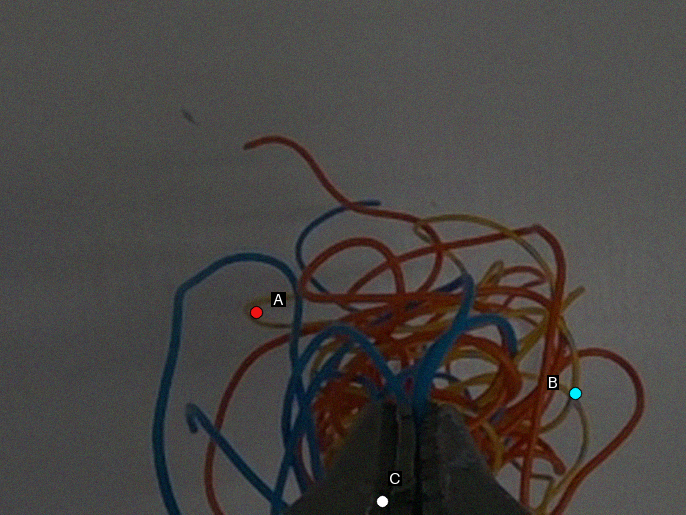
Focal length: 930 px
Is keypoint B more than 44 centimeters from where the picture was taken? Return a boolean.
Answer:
false
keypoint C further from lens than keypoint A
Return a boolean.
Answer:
false
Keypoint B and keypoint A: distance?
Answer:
about 12.0 centimeters
